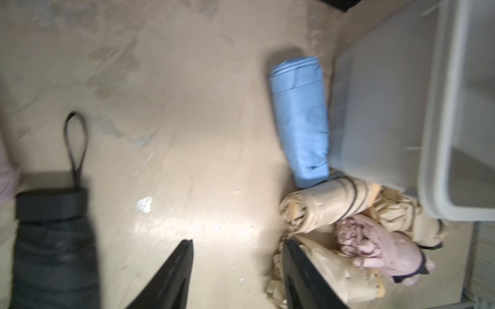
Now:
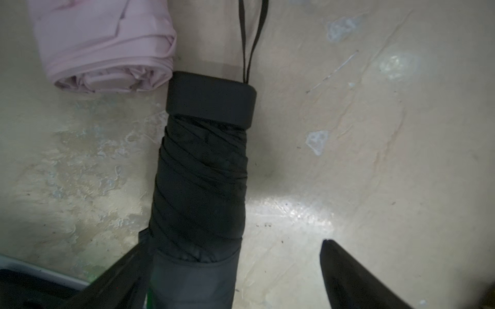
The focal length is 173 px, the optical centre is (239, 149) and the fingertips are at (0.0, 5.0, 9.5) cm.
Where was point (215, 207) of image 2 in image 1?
[61, 272]
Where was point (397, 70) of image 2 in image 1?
[181, 156]
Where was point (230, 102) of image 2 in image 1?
[62, 205]
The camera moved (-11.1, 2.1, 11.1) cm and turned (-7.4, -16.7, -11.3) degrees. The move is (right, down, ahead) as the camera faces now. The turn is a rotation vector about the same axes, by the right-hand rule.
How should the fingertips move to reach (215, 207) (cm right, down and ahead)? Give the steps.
In image 1: (61, 272)
Lens distortion: small
Corrected for the turn = (61, 272) rotated by (7.4, 16.7, 11.3) degrees = (137, 198)
Disparity in x = 137 - 215 = -78 px
Pixels from centre = 137 - 239 = -102 px
Depth = (focal length × move right - pixels from centre × move ahead) / disparity = (173 × (-11.1) - (-102) × 11.1) / (-78) = (-1920.3 - (-1132.2)) / (-78) = -788.1 / (-78) = 10.1 cm
Right of the camera ≈ -1.4 cm
Down from the camera ≈ 3.1 cm
From the fingertips = (right, down, depth) - fingertips = (-1.4, 3.1, 10.1) - (0.0, 5.0, 9.5) = (-1.4, -1.9, 0.6) cm
Between the fingers? maybe
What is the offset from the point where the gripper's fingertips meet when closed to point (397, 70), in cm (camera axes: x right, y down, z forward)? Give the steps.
In image 1: (181, 156)
Lens distortion: small
Corrected for the turn = (181, 156) rotated by (7.4, 16.7, 11.3) degrees = (235, 128)
Disparity in x = 235 - 397 = -162 px
Pixels from centre = 235 - 239 = -4 px
Depth = (focal length × move right - pixels from centre × move ahead) / disparity = (173 × (-11.1) - (-4) × 11.1) / (-162) = (-1920.3 - (-44.4)) / (-162) = -1875.9 / (-162) = 11.6 cm
Right of the camera ≈ 10.6 cm
Down from the camera ≈ -5.0 cm
From the fingertips = (right, down, depth) - fingertips = (10.6, -5.0, 11.6) - (0.0, 5.0, 9.5) = (10.6, -10.0, 2.1) cm
Between the fingers? no
